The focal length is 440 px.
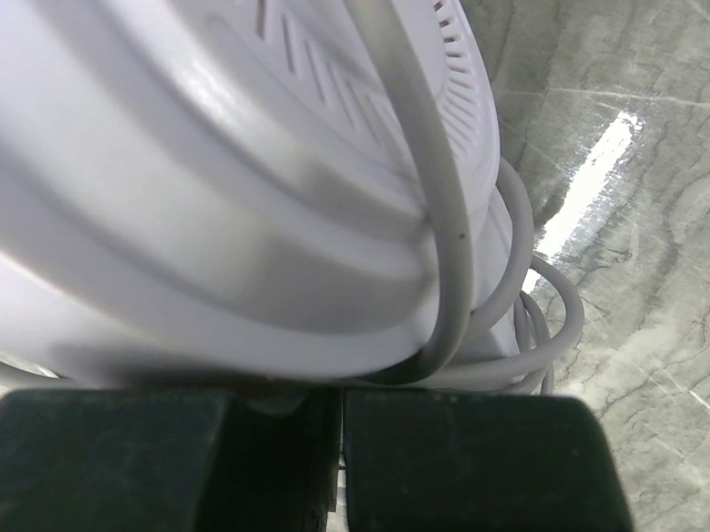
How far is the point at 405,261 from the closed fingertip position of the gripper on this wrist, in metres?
0.089

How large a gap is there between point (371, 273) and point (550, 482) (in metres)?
0.034

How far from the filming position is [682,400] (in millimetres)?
141

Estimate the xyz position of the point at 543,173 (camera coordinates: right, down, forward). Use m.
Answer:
(0.047, -0.023, 0.113)

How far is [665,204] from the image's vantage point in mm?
108

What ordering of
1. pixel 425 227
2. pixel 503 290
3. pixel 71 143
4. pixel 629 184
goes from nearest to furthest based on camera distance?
pixel 71 143 → pixel 425 227 → pixel 503 290 → pixel 629 184

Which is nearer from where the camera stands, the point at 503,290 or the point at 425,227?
the point at 425,227

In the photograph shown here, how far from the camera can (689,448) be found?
152 millimetres

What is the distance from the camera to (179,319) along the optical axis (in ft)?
0.158

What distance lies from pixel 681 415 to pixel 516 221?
0.104 m

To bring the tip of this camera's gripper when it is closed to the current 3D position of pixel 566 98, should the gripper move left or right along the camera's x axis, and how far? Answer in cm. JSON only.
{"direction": "right", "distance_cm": 5.3}

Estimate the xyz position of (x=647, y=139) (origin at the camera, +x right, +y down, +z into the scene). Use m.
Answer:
(0.067, -0.029, 0.101)

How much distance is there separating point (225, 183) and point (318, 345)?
2.6cm

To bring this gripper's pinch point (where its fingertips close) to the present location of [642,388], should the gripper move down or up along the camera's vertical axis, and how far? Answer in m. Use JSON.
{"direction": "down", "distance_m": 0.023}

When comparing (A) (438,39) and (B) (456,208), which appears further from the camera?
(A) (438,39)

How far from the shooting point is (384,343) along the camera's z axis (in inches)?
2.63

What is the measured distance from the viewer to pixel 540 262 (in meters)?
0.123

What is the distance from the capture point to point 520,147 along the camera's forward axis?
0.365ft

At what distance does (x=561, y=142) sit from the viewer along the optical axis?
0.352 feet

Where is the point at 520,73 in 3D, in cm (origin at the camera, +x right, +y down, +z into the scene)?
(3.7, -4.5, 10.2)

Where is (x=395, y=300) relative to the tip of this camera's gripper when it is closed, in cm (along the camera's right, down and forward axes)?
(1.0, -1.3, -8.4)

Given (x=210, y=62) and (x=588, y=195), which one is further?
(x=588, y=195)

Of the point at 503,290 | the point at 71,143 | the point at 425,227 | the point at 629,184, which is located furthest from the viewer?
the point at 629,184

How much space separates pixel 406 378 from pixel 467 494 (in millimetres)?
44

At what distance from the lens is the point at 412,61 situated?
0.178 ft

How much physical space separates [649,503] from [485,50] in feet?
0.615
